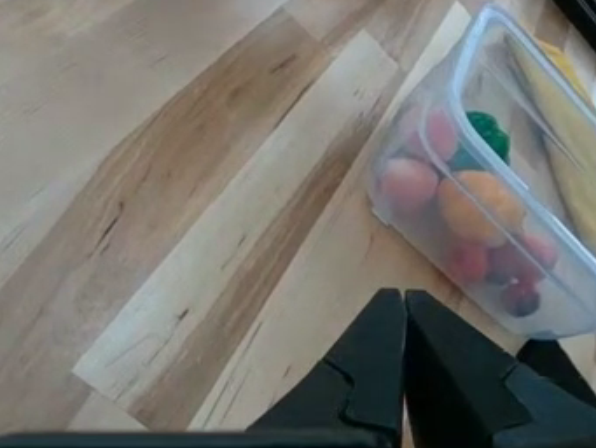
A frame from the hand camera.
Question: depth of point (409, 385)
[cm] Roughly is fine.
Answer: Somewhere near 9 cm.

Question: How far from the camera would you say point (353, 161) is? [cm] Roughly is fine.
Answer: I'd estimate 31 cm.

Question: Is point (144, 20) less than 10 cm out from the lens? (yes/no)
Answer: No.

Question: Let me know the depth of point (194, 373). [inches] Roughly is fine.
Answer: Approximately 8 in.

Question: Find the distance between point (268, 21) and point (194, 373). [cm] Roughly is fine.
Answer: Best guess: 20 cm.

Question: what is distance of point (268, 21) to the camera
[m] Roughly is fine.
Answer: 0.32 m or so.

